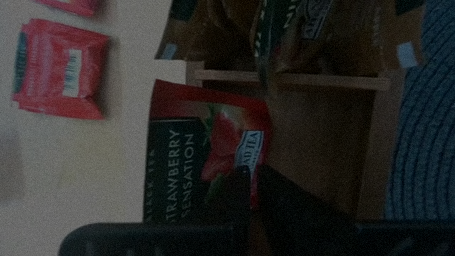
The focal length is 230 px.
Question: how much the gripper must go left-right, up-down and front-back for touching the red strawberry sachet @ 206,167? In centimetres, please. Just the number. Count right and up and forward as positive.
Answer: -1.9, 1.2, -1.9

